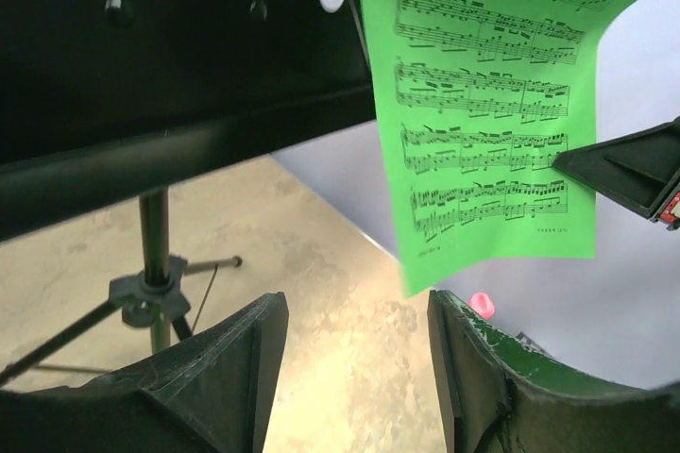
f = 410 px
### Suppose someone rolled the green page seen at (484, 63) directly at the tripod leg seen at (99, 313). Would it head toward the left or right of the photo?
left

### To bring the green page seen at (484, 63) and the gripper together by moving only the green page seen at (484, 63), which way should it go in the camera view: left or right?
left

